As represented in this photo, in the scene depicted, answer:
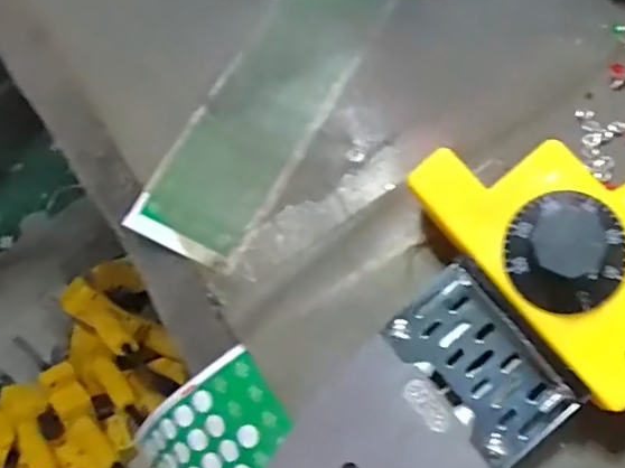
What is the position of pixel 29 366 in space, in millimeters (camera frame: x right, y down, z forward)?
(-437, 212, 1119)

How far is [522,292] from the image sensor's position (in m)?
0.24

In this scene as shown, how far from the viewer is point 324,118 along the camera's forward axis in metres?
0.33

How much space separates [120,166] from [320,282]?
127 millimetres

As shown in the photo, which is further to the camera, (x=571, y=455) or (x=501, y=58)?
(x=501, y=58)

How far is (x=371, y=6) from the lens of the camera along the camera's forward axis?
348mm

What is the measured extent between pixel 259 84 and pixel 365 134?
6.3 centimetres

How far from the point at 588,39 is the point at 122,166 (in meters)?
0.25

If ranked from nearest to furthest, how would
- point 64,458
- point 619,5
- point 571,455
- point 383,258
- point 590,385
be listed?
point 590,385
point 571,455
point 383,258
point 619,5
point 64,458

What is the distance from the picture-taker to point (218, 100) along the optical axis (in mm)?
345

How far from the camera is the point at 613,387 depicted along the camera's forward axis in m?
0.23

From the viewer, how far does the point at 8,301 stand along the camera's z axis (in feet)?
3.78

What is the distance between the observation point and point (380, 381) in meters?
0.27

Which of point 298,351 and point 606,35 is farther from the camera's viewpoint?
point 606,35

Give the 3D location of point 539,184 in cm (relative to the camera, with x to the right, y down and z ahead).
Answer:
(9.2, -2.0, 25.1)

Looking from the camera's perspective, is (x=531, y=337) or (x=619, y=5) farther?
(x=619, y=5)

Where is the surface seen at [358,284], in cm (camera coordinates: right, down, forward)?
(2.3, 2.4, 30.1)

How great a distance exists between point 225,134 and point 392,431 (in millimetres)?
170

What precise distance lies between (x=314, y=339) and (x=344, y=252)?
0.04 meters

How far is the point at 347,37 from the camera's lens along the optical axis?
34.4 centimetres

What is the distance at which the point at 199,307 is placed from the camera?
1.052 feet

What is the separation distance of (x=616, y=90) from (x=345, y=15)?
0.15m

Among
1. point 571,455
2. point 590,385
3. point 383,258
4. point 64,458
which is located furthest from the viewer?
point 64,458
